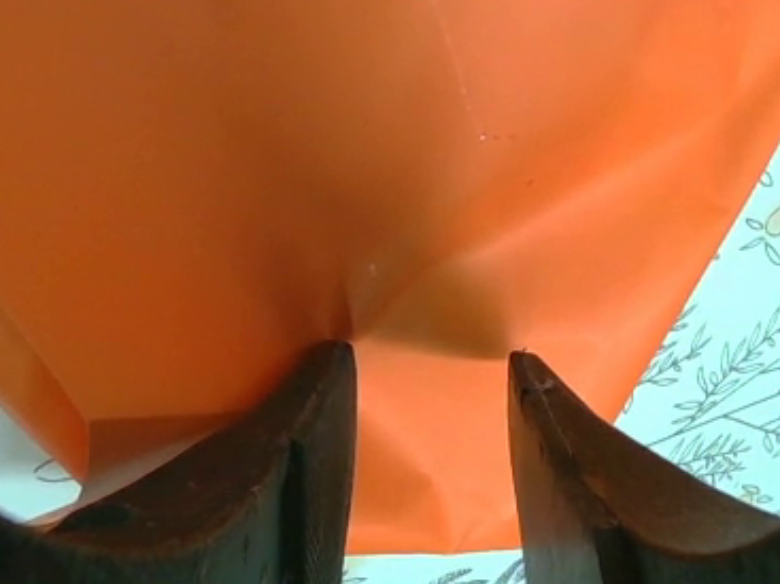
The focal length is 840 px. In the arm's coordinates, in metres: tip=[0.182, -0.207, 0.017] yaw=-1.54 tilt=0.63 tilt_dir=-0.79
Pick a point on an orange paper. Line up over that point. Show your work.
Orange paper: at (177, 66)
Spot straight below the gripper: (409, 343)
Gap right in the image ≈ -0.035 m
Gap up in the image ≈ 0.056 m
Image right, in the arm's axes = (cos(yaw), sin(yaw)) = (cos(-1.54), sin(-1.54)) = (0.031, -1.000)
Image up, in the arm's axes = (-sin(yaw), cos(yaw)) = (1.000, 0.031)
Move = gap right · image right + gap up · image up = -0.035 · (0.031, -1.000) + 0.056 · (1.000, 0.031) = (0.055, 0.037) m
Goal = tip + move = (0.182, -0.207) + (0.055, 0.037) = (0.237, -0.170) m
Length of the move = √(0.055² + 0.037²) = 0.066 m
Lined up already (within 0.02 m)? 0.066 ≥ 0.02, so no
